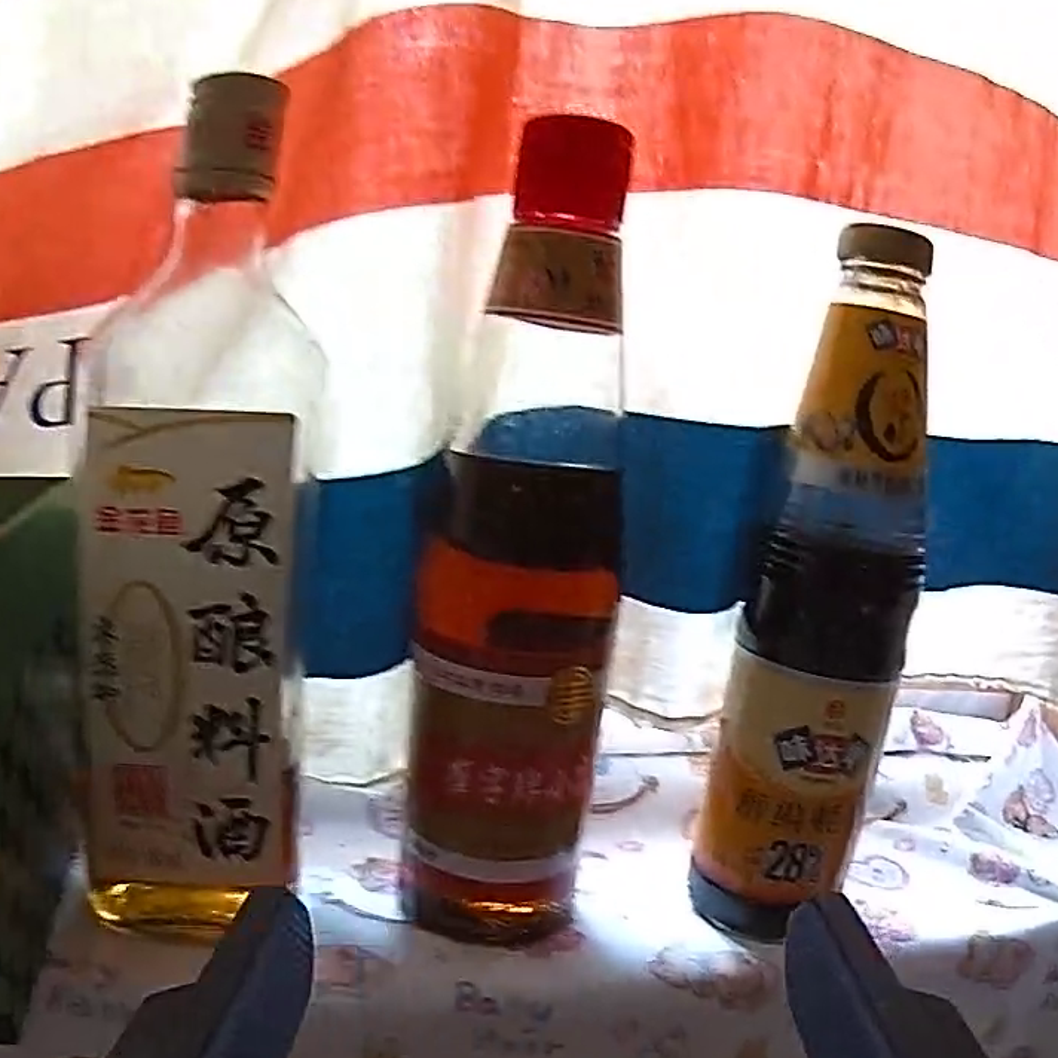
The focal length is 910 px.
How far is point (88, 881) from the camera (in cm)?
25.4
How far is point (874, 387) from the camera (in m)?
0.257
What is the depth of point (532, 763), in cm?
27.0
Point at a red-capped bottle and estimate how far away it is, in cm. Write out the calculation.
Location: (516, 596)
Endpoints: (439, 524), (620, 533)
Apparent size = √((620 - 439)² + (533 - 524)²) = 181 px
Physical size ≈ 5.3 cm
Distance = focal length × physical size / apparent size = 910 × 5.3 / 181 = 26.6 cm
